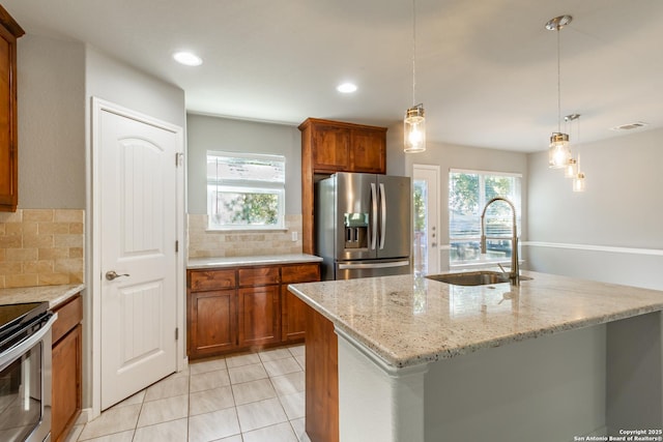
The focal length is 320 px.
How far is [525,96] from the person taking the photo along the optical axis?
9.92 feet

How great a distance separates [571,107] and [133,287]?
170 inches

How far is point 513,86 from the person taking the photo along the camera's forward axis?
2791 mm

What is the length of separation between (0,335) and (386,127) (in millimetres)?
3757

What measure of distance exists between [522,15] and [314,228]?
269 cm

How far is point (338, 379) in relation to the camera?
1399 millimetres

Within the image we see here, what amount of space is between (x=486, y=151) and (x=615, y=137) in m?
1.61

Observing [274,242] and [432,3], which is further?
[274,242]

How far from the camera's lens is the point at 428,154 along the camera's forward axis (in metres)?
4.79

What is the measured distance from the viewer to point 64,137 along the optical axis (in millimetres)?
2047

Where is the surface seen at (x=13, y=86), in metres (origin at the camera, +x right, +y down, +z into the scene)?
(-1.90, -0.80, 1.93)

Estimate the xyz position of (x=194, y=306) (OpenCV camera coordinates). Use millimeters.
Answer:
(-1242, 778, 2922)

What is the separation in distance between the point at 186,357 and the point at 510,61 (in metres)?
3.55

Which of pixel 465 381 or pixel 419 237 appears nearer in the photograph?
pixel 465 381

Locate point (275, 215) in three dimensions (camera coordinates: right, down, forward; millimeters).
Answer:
(-676, -62, 3867)

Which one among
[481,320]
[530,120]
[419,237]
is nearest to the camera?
[481,320]

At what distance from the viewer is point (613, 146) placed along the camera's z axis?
449 cm

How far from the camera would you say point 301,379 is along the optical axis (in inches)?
104

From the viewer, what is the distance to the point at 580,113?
346 cm

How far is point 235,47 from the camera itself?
2135mm

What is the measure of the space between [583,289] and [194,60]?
278 centimetres

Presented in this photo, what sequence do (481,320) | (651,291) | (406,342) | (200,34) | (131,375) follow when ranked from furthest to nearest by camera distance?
1. (131,375)
2. (200,34)
3. (651,291)
4. (481,320)
5. (406,342)

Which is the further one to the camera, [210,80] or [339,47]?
[210,80]
